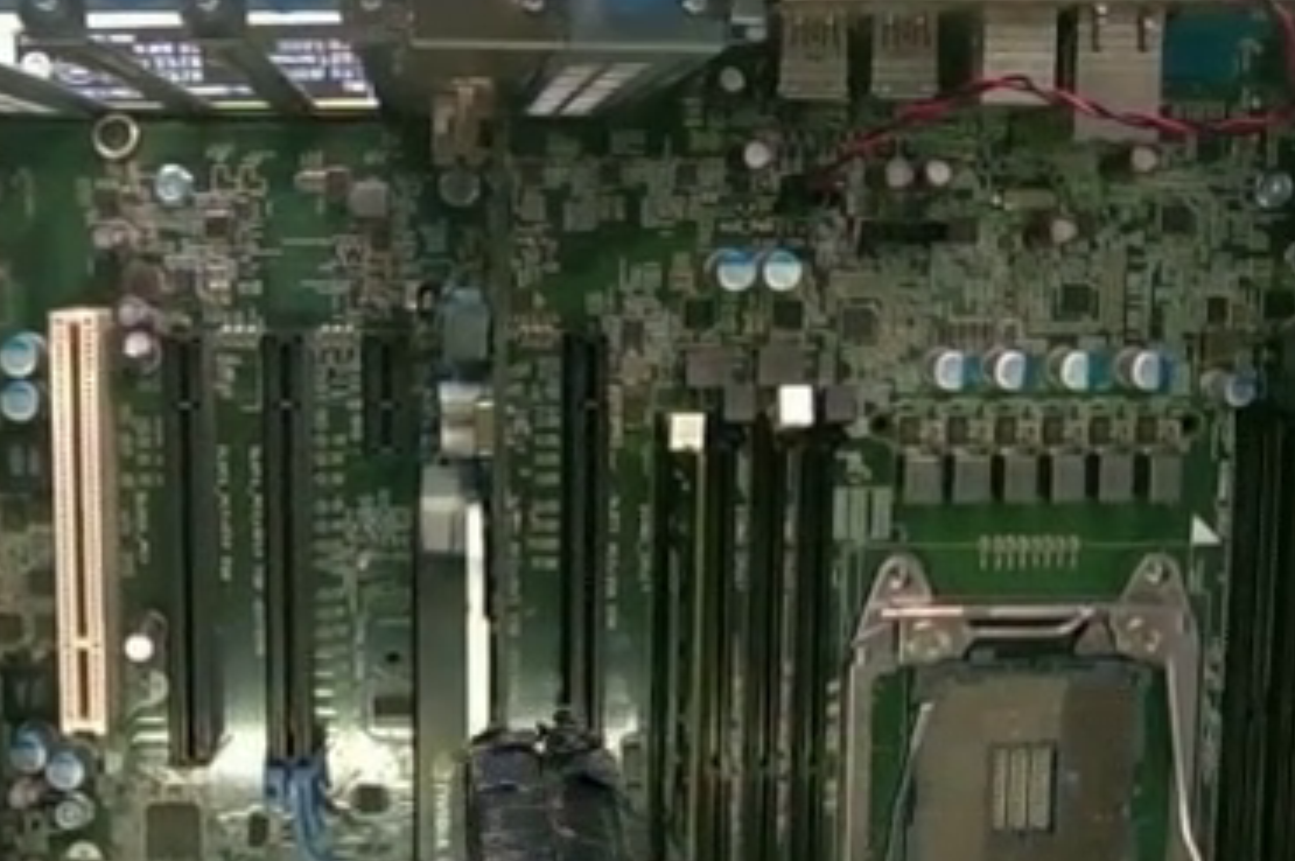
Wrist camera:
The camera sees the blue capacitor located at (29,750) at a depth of 11.2 in.
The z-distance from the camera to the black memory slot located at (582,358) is 11.1 in.
